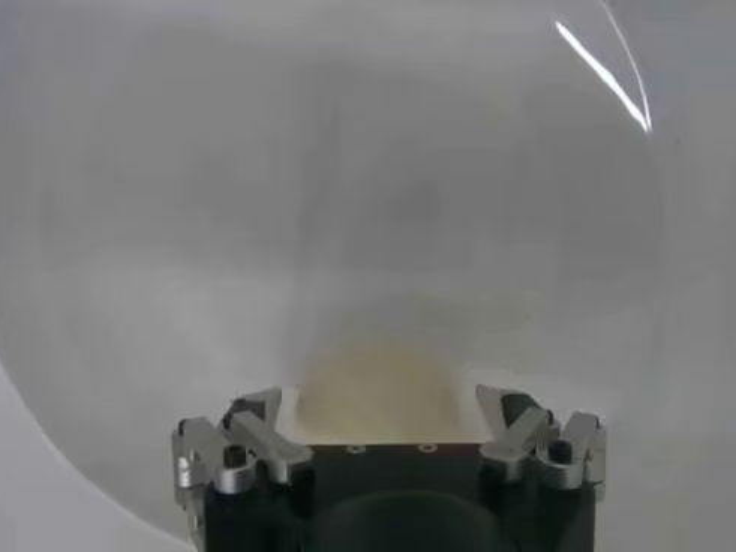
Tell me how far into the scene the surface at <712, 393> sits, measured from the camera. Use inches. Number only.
11.4
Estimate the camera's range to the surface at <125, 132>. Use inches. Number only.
8.4
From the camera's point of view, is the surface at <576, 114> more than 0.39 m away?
No
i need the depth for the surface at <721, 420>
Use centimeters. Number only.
29.2
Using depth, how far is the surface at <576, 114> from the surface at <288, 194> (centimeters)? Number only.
15.1
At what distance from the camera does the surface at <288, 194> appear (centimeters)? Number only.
23.1
